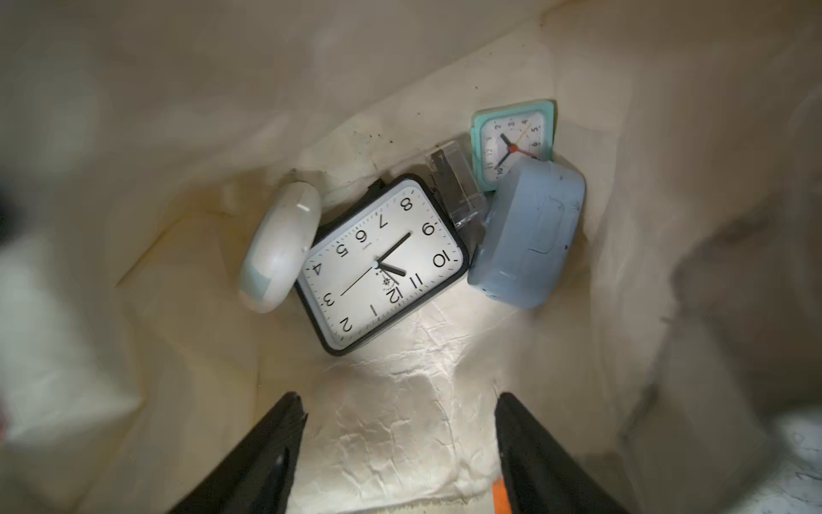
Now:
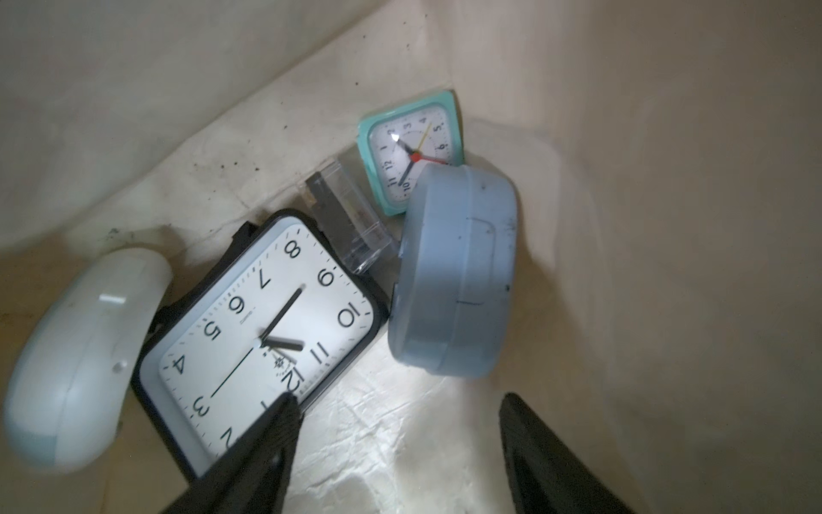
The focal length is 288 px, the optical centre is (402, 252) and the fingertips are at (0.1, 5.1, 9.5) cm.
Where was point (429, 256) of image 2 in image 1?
[514, 219]
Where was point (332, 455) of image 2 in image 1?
[408, 358]
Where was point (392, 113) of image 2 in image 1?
[503, 113]
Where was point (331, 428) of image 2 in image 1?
[409, 340]
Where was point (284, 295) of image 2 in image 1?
[396, 236]
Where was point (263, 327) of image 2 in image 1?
[378, 256]
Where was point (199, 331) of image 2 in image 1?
[333, 249]
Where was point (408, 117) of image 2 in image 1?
[514, 117]
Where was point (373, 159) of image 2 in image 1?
[480, 145]
